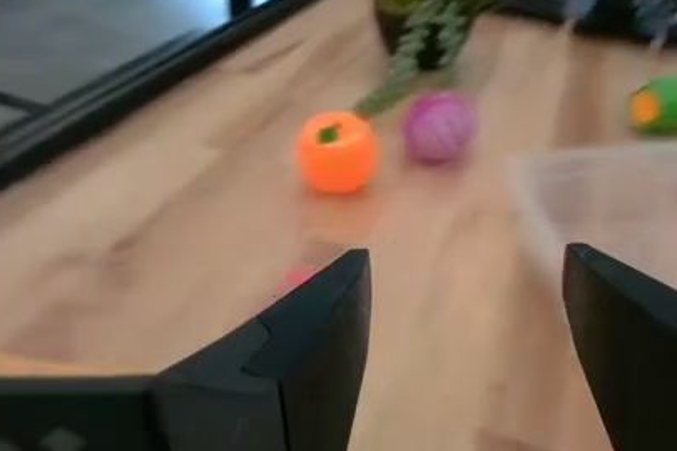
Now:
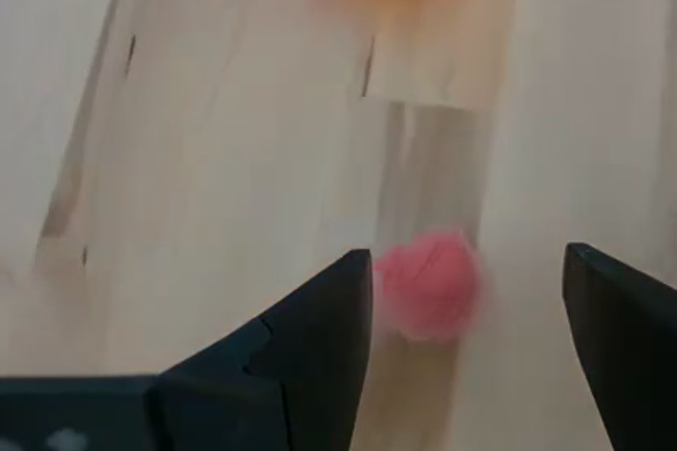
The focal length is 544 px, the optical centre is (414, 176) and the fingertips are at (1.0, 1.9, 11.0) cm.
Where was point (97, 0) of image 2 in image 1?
[188, 176]
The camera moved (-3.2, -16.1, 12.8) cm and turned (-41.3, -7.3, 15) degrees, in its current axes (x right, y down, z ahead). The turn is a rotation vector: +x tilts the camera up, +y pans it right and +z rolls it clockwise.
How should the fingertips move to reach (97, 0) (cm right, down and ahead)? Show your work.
Same point in image 1: (188, 176)
Lens distortion: small
With the camera's turn undone = (188, 176) rotated by (41.3, 7.3, -15) degrees = (169, -208)
Shift in y = -208 − 0 = -208 px
Pixels from centre = -208 − 176 = -384 px
Depth = (focal length × move down − pixels from centre × move ahead) / shift = (544 × (-16.1) − (-384) × 12.8) / (-208) = (-8758.4 − (-4915.2)) / (-208) = -3843.2 / (-208) = 18.5 cm
Right of the camera = (x − centre x) × depth / focal length = (97 − 414) × 18.5 / 544 = -10.8 cm
Down from the camera = (y − centre y) × depth / focal length = (0 − 176) × 18.5 / 544 = -6.0 cm
Offset = (right, down, depth) − fingertips = (-10.8, -6.0, 18.5) − (1.0, 1.9, 11.0) = (-11.8, -7.9, 7.5) cm
Between the fingers? no
